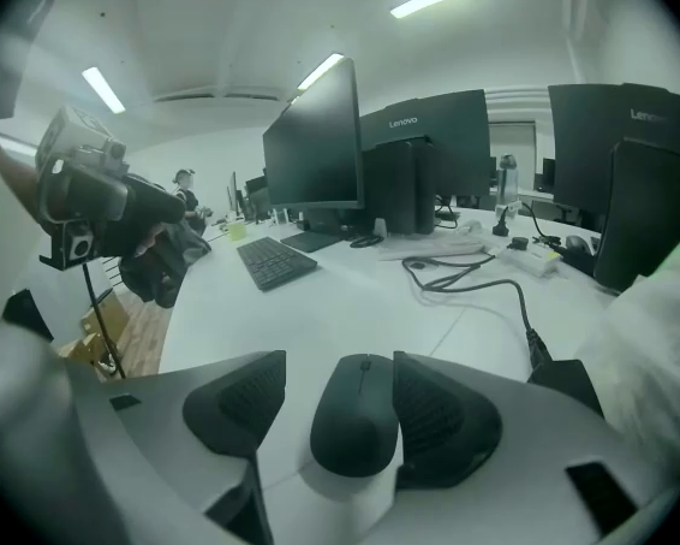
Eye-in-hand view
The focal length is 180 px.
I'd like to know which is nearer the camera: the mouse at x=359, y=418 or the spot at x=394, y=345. The mouse at x=359, y=418.
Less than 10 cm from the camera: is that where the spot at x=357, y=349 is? No.
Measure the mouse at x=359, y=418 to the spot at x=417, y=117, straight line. 72.9 cm.
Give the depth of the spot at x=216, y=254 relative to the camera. 65.6 cm.
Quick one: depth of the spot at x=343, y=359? 17.4 cm.
